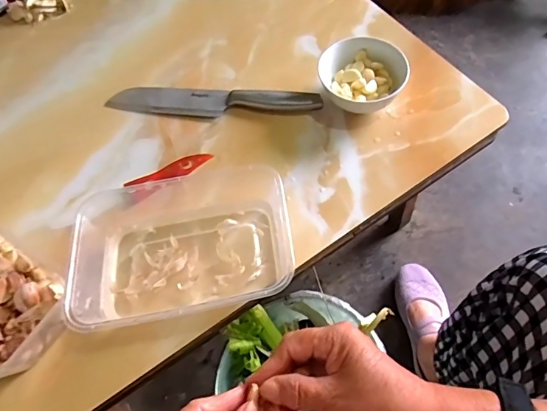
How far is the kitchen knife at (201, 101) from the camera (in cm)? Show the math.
Edge pixels: (108, 101), (322, 106)
True span parallel to the image plane ~ 28.6 cm
Span in pixels = sqrt((322 - 108)**2 + (106 - 101)**2) = 214 px
Focal length ~ 430 px
Distance from the camera = focal length * true span / span in pixels = 430 * 28.6 / 214 = 57.5 cm
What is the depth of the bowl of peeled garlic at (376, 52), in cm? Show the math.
Edge pixels: (317, 73), (410, 73)
True span parallel to the image plane ~ 11.9 cm
Span in pixels = 410 - 317 = 93 px
Distance from the camera = focal length * true span / span in pixels = 430 * 11.9 / 93 = 55.0 cm
